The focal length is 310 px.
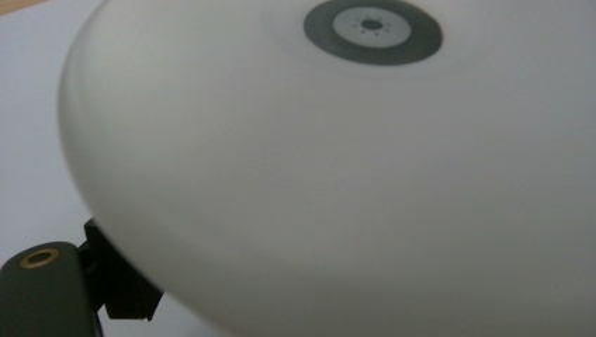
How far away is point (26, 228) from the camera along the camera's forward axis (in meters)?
0.15

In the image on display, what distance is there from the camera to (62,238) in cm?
15.2

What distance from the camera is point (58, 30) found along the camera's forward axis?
9.98 inches

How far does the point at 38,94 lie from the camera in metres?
0.21

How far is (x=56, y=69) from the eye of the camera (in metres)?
0.22

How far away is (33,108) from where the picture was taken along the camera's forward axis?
0.20 m

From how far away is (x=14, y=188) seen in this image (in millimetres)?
168

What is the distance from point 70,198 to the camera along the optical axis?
0.538ft

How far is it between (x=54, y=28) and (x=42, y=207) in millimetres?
181

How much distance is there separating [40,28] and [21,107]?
9.9 cm

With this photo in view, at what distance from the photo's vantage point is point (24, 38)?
24.7cm

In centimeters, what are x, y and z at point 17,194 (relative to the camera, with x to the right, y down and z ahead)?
(-15.3, 1.4, 16.5)

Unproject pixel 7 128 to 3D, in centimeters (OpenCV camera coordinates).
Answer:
(-18.4, -2.6, 19.2)

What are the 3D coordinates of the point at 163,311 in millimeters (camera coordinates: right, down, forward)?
(-59, 63, 133)
